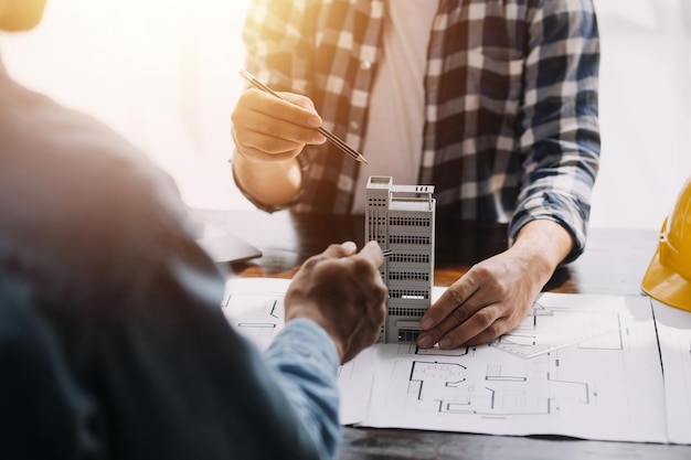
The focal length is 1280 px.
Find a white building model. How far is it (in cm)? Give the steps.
Position in the image: (406, 248)
Edge pixels: (391, 178), (408, 341)
Apparent size = sqrt((408 - 391)^2 + (341 - 178)^2) = 164 px
Actual size ≈ 16.9 cm
Depth = focal length * actual size / apparent size = 1280 * 16.9 / 164 = 131.9 cm
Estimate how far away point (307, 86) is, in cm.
177.0
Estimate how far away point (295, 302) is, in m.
1.082
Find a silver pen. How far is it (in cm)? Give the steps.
Position in the image: (319, 129)
Edge pixels: (240, 70), (367, 162)
Apparent size = sqrt((367 - 240)^2 + (162 - 70)^2) = 157 px
Actual size ≈ 16.3 cm
Depth = focal length * actual size / apparent size = 1280 * 16.3 / 157 = 132.9 cm
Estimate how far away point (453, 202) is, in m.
1.746
